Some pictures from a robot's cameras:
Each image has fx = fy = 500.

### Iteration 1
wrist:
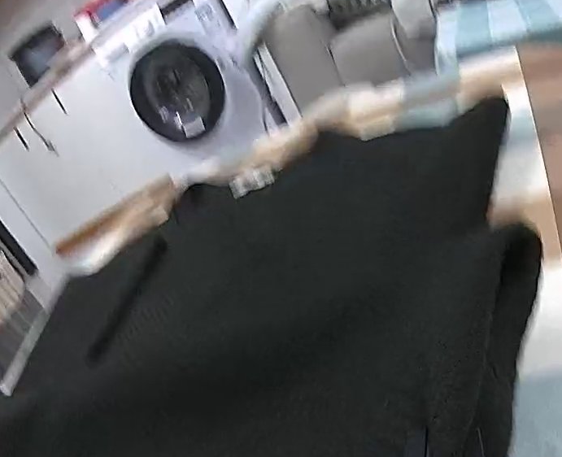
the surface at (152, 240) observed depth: 53 cm.
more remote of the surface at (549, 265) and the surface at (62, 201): The surface at (62, 201).

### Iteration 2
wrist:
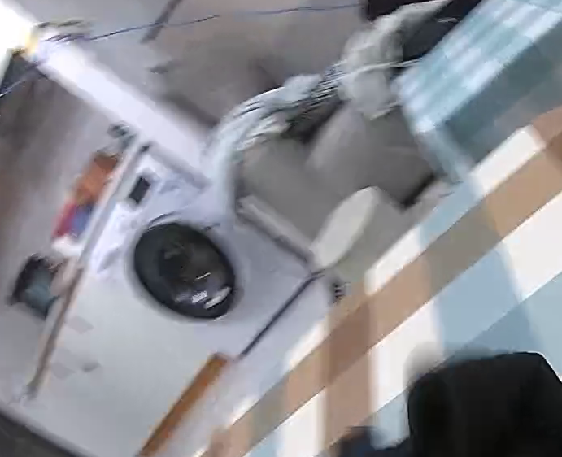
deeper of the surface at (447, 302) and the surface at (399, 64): The surface at (399, 64).
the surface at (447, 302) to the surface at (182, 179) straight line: 191 cm.
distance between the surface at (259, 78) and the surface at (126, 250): 107 cm.
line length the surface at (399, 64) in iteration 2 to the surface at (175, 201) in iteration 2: 115 cm.
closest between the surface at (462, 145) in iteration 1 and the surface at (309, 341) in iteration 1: The surface at (309, 341) in iteration 1.
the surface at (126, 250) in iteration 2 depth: 238 cm.
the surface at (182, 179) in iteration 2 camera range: 221 cm.
